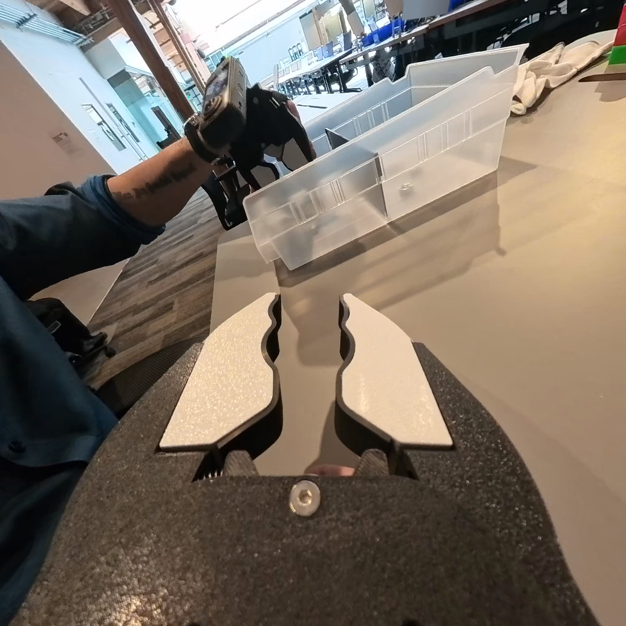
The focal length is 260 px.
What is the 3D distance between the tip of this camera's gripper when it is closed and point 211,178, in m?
2.10

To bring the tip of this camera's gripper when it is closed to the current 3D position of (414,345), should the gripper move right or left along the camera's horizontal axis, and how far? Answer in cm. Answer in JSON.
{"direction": "right", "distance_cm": 3.8}

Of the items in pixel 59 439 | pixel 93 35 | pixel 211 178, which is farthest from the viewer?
pixel 93 35

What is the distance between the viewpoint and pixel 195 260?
2.83 m

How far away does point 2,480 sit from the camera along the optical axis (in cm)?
21.8

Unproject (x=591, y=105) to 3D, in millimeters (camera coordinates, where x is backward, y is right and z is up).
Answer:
(-311, 330, 246)

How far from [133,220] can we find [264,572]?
0.47 meters

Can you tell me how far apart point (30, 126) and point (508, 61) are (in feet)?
19.74

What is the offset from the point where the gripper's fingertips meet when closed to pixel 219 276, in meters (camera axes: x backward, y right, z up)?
(-0.255, -0.139, 0.046)

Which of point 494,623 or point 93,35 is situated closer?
point 494,623

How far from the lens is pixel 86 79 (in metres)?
4.67

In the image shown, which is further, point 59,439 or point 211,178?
point 211,178

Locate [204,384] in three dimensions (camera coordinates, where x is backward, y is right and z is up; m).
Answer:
(-0.078, -0.032, -0.021)

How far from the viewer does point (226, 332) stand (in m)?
0.10

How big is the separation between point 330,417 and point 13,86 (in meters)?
6.17

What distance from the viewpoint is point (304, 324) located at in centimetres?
25.4

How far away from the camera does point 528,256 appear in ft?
0.67

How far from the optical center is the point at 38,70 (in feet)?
12.35

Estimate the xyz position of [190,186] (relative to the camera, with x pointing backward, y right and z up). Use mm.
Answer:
(-387, -180, 187)

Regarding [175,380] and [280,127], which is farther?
[280,127]

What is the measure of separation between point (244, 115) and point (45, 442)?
14.33 inches

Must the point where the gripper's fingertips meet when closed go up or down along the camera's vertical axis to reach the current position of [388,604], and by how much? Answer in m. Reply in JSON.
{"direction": "down", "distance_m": 0.051}

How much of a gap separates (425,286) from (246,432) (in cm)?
20.3

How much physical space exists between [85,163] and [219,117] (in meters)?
5.78

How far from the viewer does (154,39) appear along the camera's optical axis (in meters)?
2.70

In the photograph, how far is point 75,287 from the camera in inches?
131.46

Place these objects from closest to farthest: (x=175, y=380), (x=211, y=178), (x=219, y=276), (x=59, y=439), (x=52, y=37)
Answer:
1. (x=175, y=380)
2. (x=59, y=439)
3. (x=219, y=276)
4. (x=211, y=178)
5. (x=52, y=37)
